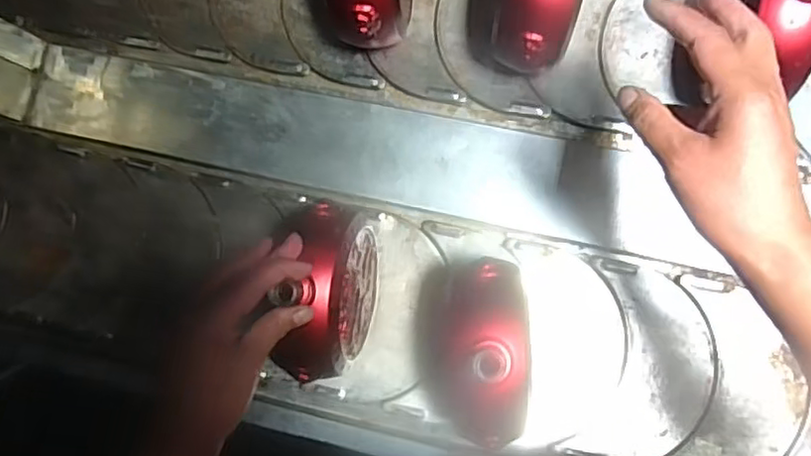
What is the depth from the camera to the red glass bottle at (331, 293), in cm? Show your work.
Opposite edges: (336, 203), (305, 383)
Real span parallel to the image plane: about 14.4 cm
Apparent span = sqrt((336 - 305)^2 + (383 - 203)^2) = 183 px
Focal length: about 640 px
Distance from the camera = focal length * real span / apparent span = 640 * 14.4 / 183 = 50.4 cm
